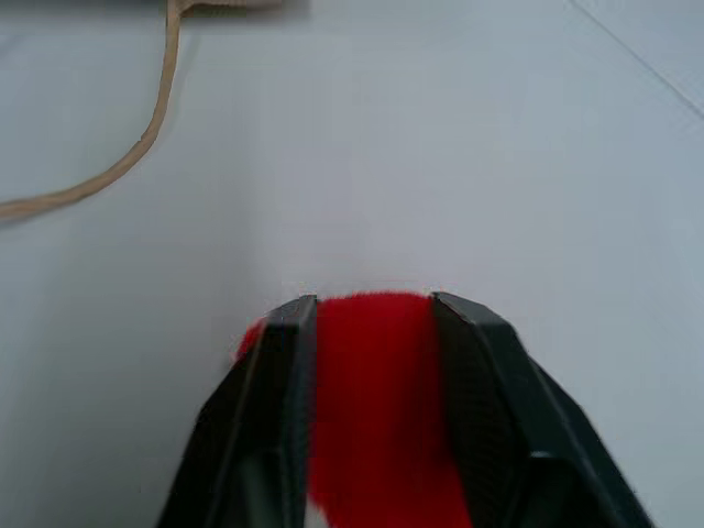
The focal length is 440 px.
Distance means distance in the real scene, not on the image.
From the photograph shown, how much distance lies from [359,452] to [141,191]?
0.329ft

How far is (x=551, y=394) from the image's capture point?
0.204ft

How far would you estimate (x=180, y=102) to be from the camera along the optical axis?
15.1 cm

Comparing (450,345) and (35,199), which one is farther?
(35,199)

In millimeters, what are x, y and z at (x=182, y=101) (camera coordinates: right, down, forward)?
(-58, -56, 152)

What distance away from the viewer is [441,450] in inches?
3.20

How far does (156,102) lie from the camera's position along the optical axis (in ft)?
0.487

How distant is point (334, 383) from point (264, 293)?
43 mm

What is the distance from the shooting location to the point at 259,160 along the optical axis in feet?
0.478

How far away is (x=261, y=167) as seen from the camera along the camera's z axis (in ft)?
0.473

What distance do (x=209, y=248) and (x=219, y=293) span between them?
0.015 meters

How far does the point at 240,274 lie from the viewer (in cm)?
12.3

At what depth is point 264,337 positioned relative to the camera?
70mm

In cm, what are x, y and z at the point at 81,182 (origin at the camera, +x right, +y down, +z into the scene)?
(-7.9, -2.4, 12.8)

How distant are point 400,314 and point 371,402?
0.020m

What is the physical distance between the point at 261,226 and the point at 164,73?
0.222 feet

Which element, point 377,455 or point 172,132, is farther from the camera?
point 172,132

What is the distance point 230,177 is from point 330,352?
7.7 centimetres

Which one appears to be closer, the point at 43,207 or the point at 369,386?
the point at 369,386

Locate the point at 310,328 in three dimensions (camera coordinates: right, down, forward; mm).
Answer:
(-7, 13, 83)

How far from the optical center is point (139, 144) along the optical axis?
13.8 centimetres
